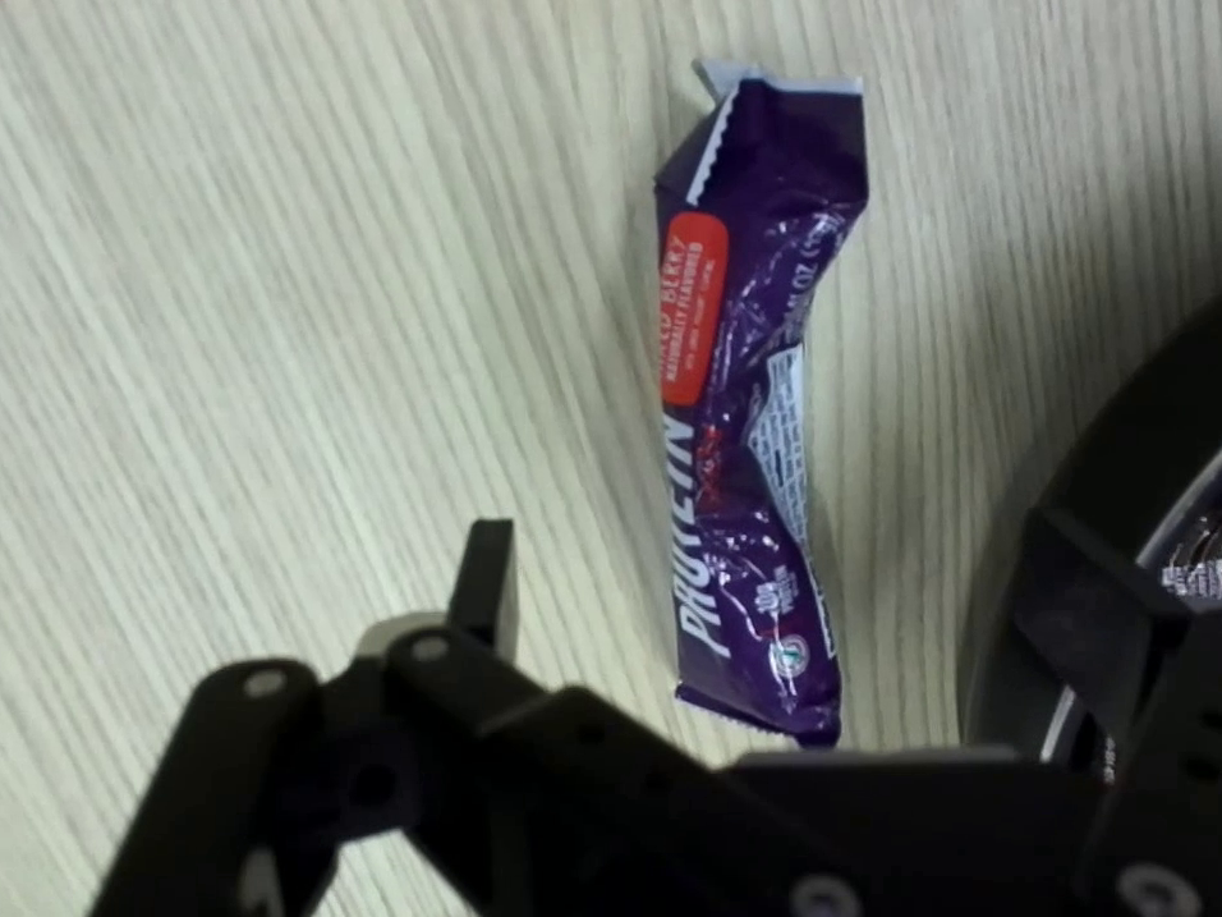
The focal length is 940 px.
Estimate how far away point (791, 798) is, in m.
0.091
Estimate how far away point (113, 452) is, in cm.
20.6
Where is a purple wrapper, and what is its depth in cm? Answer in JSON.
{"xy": [745, 418], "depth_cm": 18.3}
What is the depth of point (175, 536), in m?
0.214
